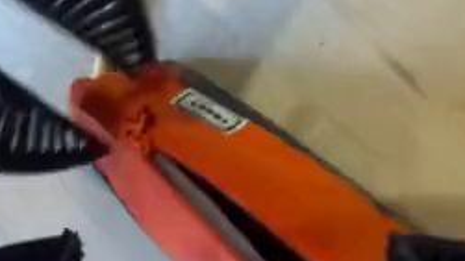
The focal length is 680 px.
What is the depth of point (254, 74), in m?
0.382
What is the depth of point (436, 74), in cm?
36.1
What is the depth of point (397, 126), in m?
0.366
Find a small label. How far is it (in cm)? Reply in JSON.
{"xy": [189, 100], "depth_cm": 33.6}
